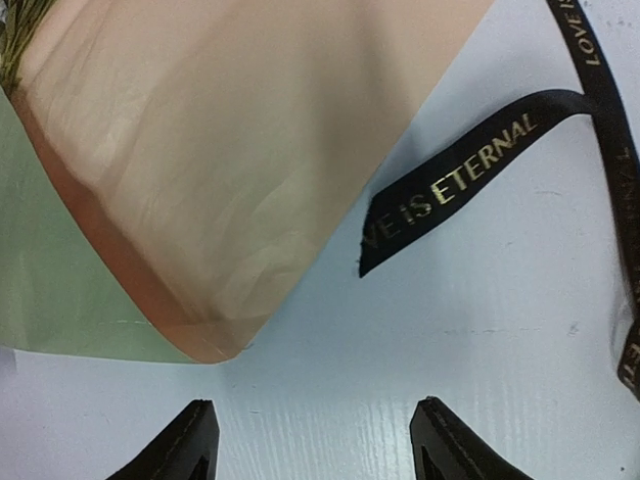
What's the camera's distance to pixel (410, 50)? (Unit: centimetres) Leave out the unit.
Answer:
14.9
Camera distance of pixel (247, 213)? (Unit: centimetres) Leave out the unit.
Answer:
15.7
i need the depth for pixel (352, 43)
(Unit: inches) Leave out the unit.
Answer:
6.1
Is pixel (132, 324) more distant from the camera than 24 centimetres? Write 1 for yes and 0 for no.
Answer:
0
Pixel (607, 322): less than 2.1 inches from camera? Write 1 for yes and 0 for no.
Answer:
0
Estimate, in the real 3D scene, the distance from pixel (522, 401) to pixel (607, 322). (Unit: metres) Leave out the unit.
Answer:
0.056
